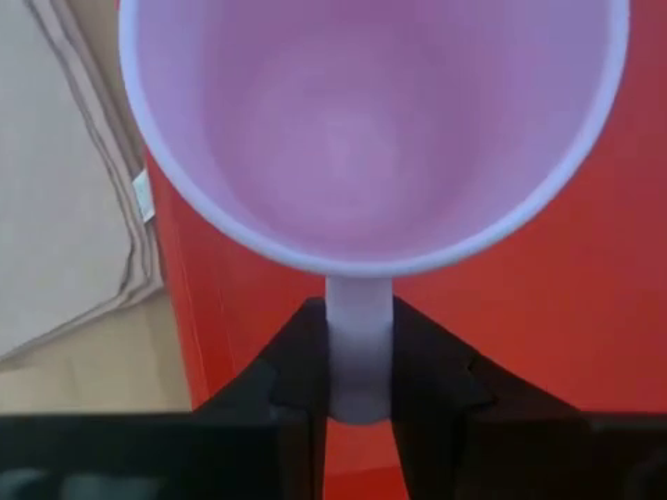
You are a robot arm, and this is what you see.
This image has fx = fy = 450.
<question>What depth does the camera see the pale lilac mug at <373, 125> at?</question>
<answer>around 13.1 centimetres</answer>
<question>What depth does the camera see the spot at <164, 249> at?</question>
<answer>around 23.2 centimetres</answer>
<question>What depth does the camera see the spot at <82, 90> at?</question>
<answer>around 24.2 centimetres</answer>
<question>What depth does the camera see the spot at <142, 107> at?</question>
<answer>around 7.5 centimetres</answer>
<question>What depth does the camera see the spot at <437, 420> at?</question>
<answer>around 6.4 centimetres</answer>
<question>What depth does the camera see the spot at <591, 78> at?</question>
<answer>around 8.1 centimetres</answer>
